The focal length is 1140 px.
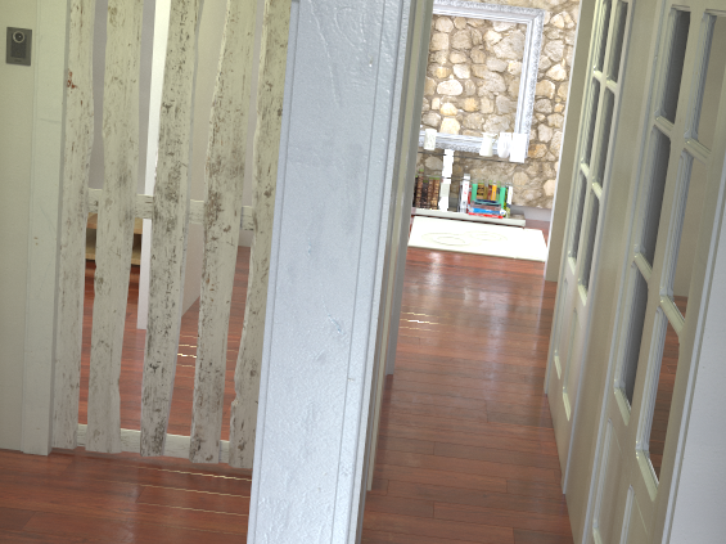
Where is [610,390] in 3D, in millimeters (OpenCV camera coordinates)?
(821, 391, 3745)

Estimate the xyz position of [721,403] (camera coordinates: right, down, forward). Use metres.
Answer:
(0.82, 0.30, 2.57)

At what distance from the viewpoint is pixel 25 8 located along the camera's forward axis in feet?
13.6

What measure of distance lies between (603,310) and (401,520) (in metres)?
1.08

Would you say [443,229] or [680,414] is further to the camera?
[443,229]

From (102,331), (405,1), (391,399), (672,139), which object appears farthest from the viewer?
(391,399)

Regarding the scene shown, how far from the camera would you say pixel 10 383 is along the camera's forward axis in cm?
452

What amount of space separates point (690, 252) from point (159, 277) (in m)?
4.51

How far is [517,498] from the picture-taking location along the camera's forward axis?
14.9 feet

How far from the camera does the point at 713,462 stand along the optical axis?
261 centimetres

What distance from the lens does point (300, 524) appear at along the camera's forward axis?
1416 mm

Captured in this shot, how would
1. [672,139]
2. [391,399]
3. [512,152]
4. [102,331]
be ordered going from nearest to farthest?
[672,139], [102,331], [391,399], [512,152]

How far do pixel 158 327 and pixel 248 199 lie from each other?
140 inches

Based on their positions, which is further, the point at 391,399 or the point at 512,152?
the point at 512,152

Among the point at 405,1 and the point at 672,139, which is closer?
the point at 405,1

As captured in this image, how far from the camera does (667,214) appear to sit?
310 centimetres

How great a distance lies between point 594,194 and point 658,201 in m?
1.16

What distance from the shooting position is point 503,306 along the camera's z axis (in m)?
7.14

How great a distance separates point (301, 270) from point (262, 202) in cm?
297

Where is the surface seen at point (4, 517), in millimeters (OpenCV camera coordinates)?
(-1232, 843, 4067)

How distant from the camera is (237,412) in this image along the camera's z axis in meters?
4.50

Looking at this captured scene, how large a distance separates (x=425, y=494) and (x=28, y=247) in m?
1.79

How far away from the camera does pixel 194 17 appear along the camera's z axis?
413cm
